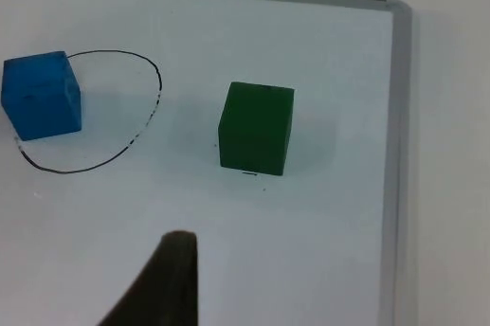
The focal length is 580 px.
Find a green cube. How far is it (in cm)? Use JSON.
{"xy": [257, 128], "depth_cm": 40.8}
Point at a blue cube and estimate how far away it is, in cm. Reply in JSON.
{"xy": [40, 96], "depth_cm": 44.3}
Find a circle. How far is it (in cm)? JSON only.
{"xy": [153, 84], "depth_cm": 51.4}
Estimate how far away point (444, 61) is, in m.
0.515
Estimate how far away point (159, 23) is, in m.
0.569
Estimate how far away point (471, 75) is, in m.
0.502
